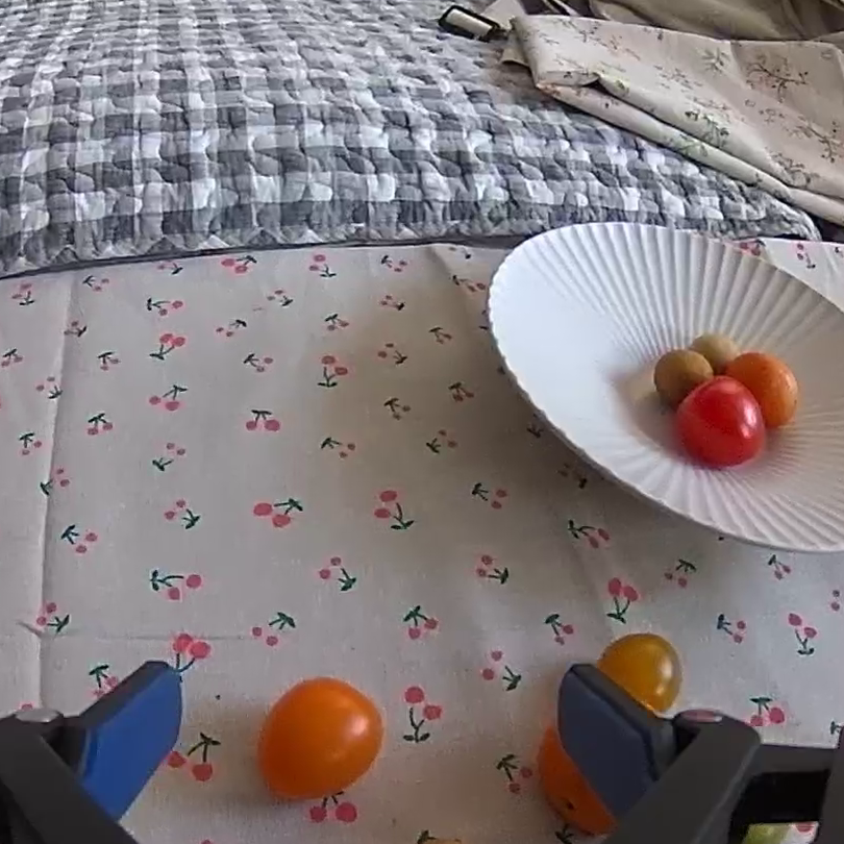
Identify whichever of the cherry-print cloth at (171, 440) and the white plate at (600, 313) lies farther from the camera. The white plate.
How wide is the orange tomato at (321, 736) where the fingers would close on it? Report lengths in centimeters. 3.6 cm.
